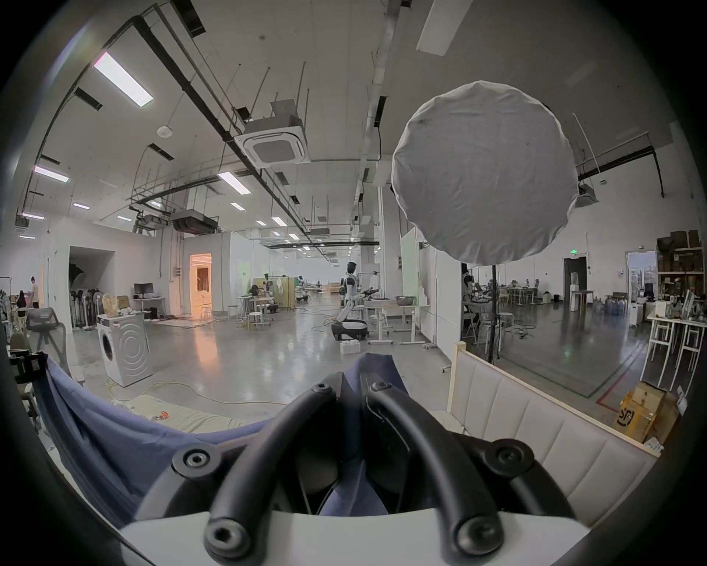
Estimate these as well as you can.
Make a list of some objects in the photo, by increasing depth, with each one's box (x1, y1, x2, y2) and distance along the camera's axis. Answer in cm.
1. ceiling air conditioner: [234, 99, 310, 168], 245.3 cm
2. white stool: [247, 311, 265, 331], 515.1 cm
3. ceiling air conditioner: [170, 209, 218, 235], 526.1 cm

